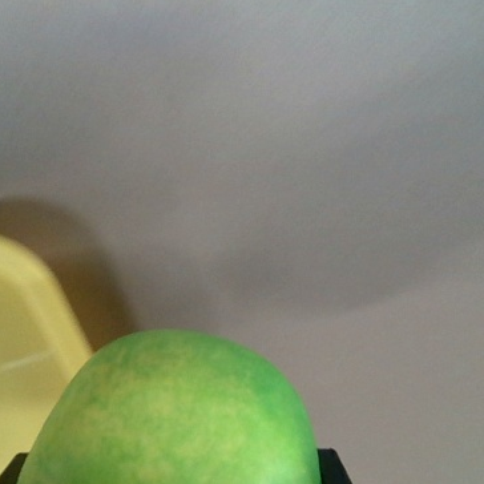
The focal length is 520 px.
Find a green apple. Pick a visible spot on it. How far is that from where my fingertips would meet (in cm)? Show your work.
Where the fingertips would meet: pixel (176, 466), depth ≈ 16.4 cm
Green apple: pixel (170, 476), depth ≈ 10.2 cm
Ahead = object depth − fingertip depth = 10.2 − 16.4 = -6.2 cm
Right of the fingertips ≈ 0.3 cm
Down from the fingertips ≈ -2.0 cm
Total distance = √(ahead² + right² + down²) = √((-6.2)² + 0.3² + (-2.0)²) = 6.5 cm
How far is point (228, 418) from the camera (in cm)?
10.8
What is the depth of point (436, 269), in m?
0.255
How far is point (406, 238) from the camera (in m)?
0.246
